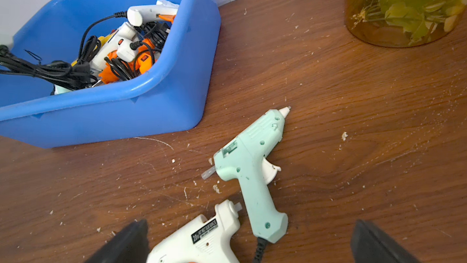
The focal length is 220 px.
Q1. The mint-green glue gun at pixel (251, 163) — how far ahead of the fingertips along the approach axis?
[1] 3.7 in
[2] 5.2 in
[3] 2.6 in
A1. [2]

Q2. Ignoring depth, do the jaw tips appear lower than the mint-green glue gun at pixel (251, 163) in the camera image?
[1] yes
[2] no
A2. [1]

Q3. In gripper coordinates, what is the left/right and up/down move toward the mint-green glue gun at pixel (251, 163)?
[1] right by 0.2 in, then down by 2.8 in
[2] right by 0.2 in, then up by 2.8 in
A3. [1]

